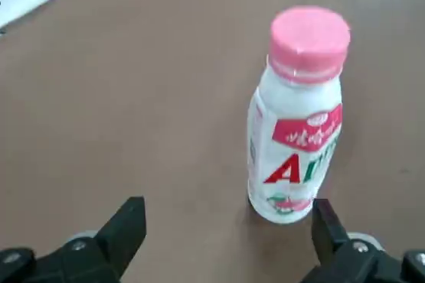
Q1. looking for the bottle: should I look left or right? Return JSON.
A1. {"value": "right"}

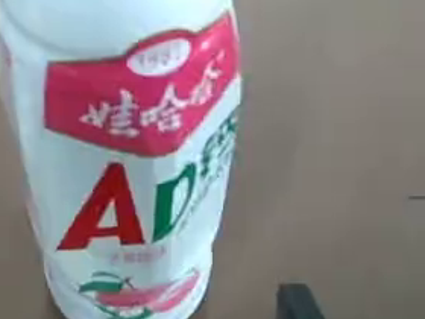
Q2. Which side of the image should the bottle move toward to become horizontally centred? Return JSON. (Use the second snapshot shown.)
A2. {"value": "right"}

